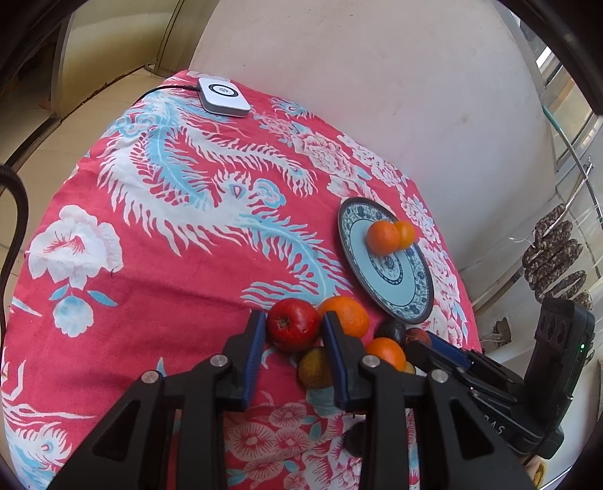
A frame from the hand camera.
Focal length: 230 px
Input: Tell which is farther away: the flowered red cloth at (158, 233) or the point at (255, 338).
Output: It's the flowered red cloth at (158, 233).
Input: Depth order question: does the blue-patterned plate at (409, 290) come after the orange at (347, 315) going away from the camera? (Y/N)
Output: Y
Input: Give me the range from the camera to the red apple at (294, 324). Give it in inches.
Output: Approximately 4.4in.
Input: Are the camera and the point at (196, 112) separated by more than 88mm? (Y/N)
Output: Y
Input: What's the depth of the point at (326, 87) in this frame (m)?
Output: Its depth is about 0.317m.
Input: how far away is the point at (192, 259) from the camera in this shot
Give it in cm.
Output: Roughly 12.8cm from the viewpoint.
